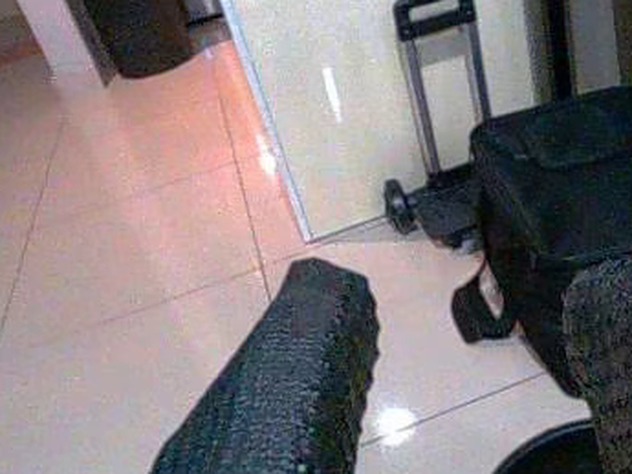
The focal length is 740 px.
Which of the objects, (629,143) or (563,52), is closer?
(629,143)

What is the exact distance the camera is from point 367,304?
9.5 cm

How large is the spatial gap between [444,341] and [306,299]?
1.075m

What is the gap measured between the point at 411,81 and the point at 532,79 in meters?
0.248

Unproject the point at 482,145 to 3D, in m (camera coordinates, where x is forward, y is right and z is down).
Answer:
(1.158, 0.266, -0.146)

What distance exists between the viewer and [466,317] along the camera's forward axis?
3.741ft

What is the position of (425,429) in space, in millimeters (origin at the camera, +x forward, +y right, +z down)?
(1009, 151, 263)

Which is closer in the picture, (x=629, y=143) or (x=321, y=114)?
(x=629, y=143)

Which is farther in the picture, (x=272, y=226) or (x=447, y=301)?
(x=272, y=226)

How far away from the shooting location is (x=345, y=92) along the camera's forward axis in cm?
132.8

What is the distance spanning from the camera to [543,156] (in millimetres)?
1088

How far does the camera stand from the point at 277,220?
155.5 cm

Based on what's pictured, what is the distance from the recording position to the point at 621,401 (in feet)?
0.270

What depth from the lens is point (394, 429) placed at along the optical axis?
1.026 m

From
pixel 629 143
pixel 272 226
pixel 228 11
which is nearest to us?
pixel 629 143

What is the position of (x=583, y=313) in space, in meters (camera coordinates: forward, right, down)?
(0.095, 0.036, 0.010)

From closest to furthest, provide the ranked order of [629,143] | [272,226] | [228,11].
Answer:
[629,143], [228,11], [272,226]

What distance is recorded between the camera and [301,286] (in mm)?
91

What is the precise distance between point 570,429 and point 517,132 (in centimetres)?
61.1

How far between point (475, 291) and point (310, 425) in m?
1.138

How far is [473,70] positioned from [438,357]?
54.0 cm

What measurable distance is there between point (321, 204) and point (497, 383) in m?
0.538

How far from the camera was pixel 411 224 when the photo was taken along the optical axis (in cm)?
138.9
